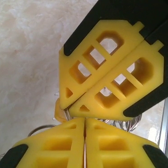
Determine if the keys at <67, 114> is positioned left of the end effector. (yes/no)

yes

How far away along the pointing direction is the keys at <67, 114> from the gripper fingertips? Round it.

0.01 m

